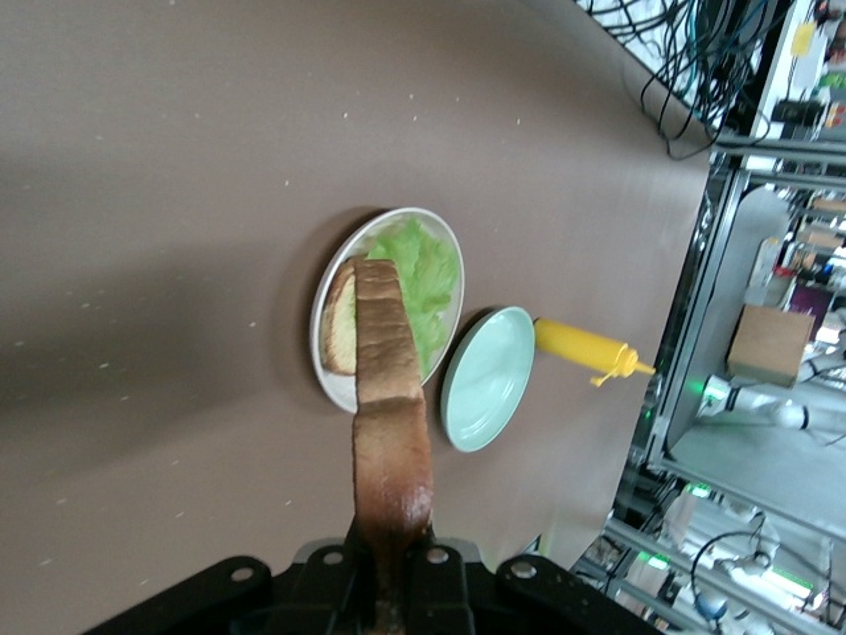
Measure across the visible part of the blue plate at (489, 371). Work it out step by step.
Physical size ~ 20.3 cm
Edge pixels: (453, 444), (521, 309)
Size in the image = sqrt((521 - 453)**2 + (444 - 309)**2) = 151 px
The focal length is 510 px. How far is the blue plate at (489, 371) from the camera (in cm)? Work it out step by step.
Depth = focal length * physical size / size in the image = 510 * 20.3 / 151 = 68.6 cm
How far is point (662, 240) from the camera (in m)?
1.246
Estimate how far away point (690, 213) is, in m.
1.384
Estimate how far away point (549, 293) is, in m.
0.811
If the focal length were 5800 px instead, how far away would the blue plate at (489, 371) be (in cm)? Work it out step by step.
Depth = focal length * physical size / size in the image = 5800 * 20.3 / 151 = 779.7 cm
